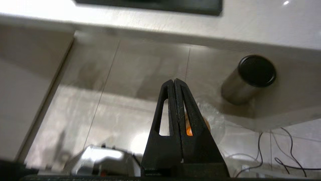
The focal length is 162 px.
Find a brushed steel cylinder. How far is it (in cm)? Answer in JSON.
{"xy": [235, 92], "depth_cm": 100.2}
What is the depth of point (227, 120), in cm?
110.3
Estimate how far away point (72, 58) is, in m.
1.362
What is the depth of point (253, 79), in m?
0.865
